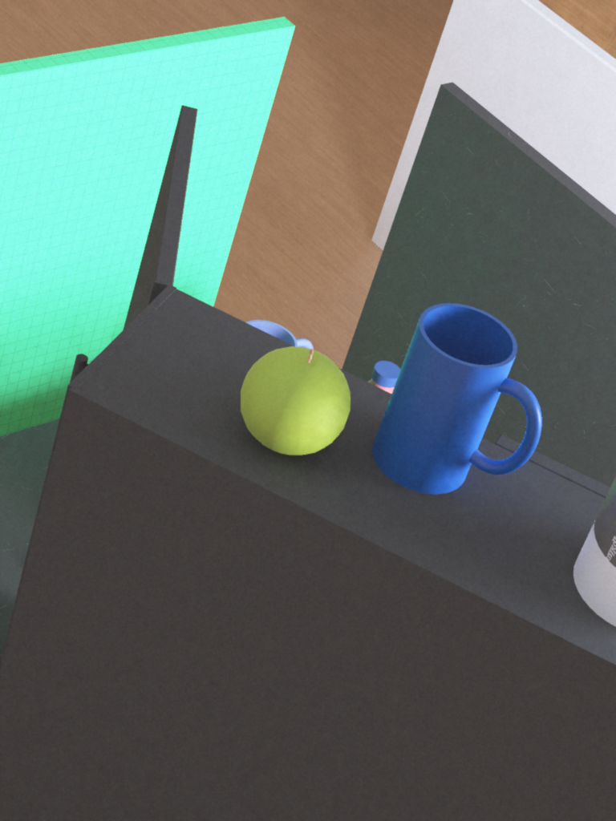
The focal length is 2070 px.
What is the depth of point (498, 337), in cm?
136.5
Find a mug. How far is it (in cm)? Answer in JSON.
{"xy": [451, 402], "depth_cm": 133.4}
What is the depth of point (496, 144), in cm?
235.7
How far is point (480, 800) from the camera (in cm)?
140.5
